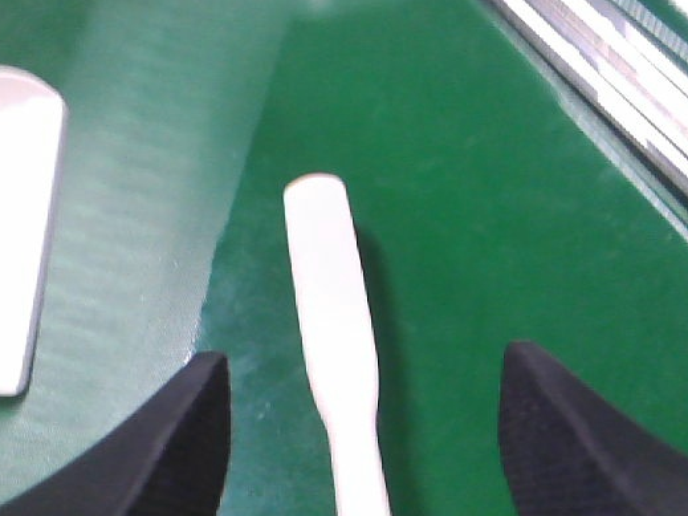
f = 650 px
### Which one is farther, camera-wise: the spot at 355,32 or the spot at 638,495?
spot at 355,32

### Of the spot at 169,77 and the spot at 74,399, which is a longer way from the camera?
spot at 169,77

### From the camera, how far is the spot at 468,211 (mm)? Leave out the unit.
443

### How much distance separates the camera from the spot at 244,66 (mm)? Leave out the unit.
504

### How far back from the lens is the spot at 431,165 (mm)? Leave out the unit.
461

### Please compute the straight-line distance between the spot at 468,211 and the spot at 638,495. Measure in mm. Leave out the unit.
381

